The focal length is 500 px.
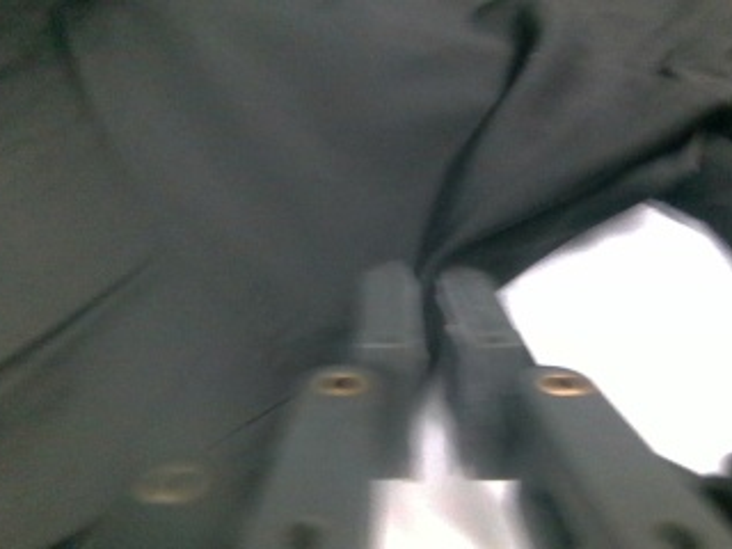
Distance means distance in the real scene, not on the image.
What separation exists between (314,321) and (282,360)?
11mm

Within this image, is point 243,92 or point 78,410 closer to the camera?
point 78,410

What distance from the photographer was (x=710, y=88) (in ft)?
0.357

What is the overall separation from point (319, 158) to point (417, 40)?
0.053 metres

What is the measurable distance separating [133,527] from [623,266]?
10.2 cm

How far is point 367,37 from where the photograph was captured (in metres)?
0.160

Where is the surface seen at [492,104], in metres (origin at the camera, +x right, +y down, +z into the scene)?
(0.034, -0.046, 0.133)

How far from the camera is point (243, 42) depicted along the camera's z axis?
0.171 m

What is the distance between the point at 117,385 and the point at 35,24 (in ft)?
0.530

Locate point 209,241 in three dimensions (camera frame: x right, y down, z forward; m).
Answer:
(-0.041, -0.009, 0.132)

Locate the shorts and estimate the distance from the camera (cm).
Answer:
(177, 172), 15.3 cm

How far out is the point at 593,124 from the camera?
11.5 cm

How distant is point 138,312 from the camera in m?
0.125

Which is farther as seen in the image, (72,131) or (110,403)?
(72,131)

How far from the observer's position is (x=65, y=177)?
6.58 inches

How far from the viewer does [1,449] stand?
0.107 metres

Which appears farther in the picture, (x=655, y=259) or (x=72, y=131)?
(x=72, y=131)

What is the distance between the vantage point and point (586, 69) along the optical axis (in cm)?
12.8
